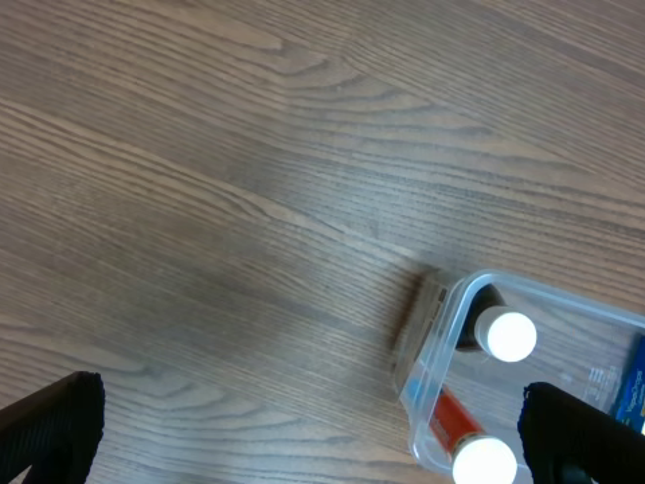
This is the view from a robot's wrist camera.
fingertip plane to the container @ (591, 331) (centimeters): 23.6
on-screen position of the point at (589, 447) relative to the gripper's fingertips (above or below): below
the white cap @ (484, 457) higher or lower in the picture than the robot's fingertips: lower
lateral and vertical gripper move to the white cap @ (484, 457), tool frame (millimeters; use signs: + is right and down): (+93, +131)
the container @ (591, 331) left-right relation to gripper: right
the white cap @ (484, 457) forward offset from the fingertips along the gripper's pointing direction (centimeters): 8.6
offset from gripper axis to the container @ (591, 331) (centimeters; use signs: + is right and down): (+24.6, +16.3)
